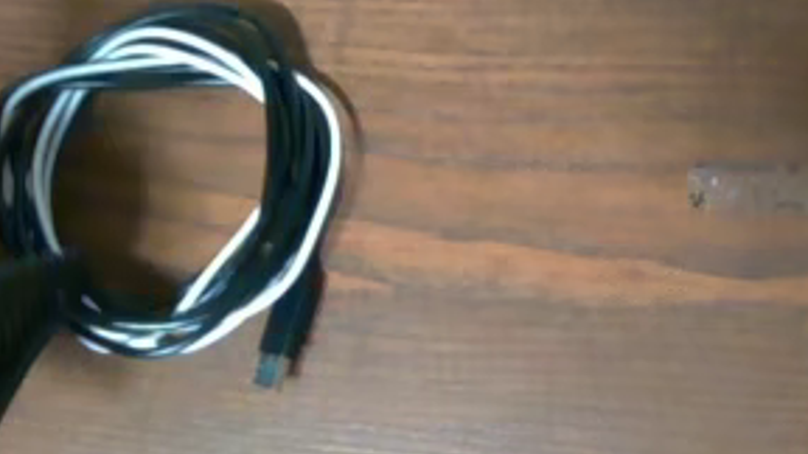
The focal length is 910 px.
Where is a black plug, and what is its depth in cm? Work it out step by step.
Position in the image: (295, 309)
Endpoints: (268, 389), (311, 258)
Span in the image = √((311 - 268)² + (389 - 258)²) = 138 px
True span ≈ 4.9 cm
Distance = focal length · true span / span in the image = 910 · 4.9 / 138 = 32.3 cm
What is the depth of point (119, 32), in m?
0.34
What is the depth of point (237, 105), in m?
0.35
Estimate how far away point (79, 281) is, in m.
0.32
